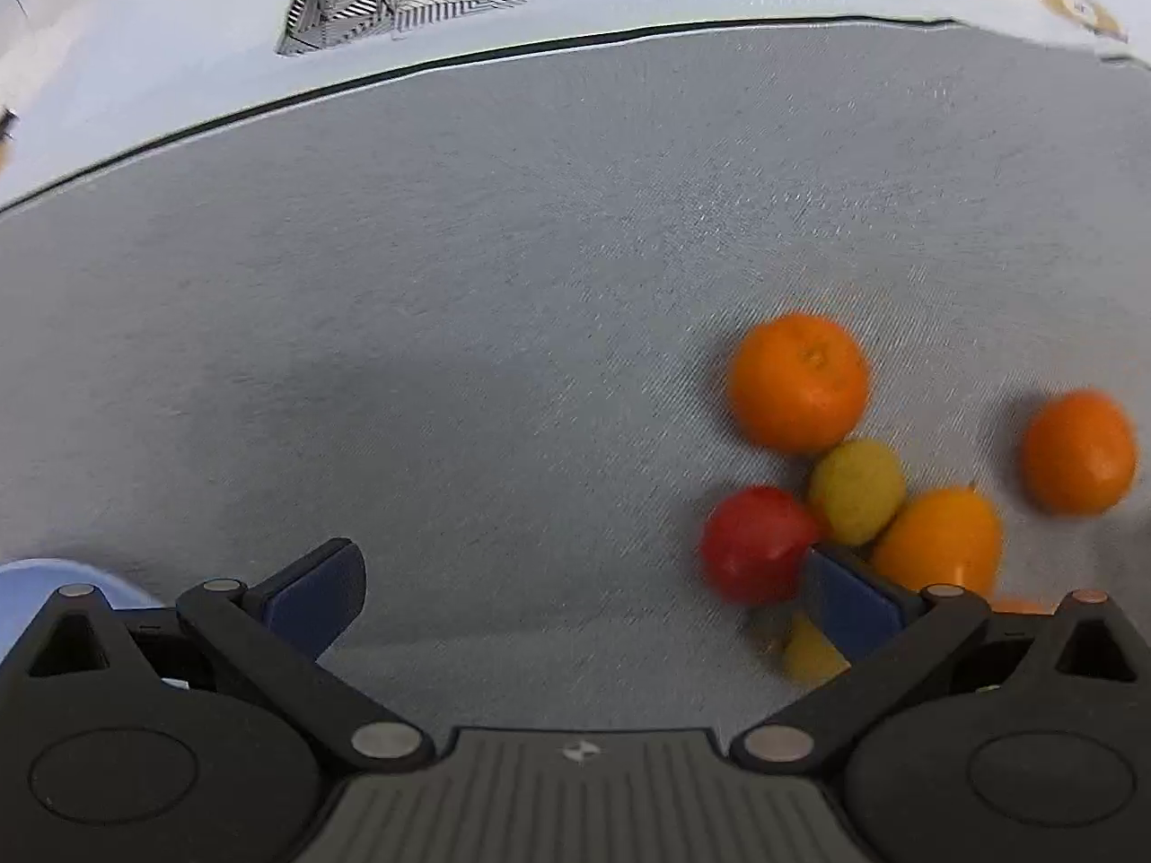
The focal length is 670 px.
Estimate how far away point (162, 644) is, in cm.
7.8
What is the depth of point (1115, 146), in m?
0.213
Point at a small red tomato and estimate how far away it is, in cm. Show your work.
Location: (758, 536)
Endpoints: (731, 601), (782, 490)
Size in the image = √((782 - 731)² + (601 - 490)²) = 122 px
Physical size ≈ 3.1 cm
Distance = focal length × physical size / size in the image = 670 × 3.1 / 122 = 17.0 cm
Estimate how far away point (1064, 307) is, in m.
0.189
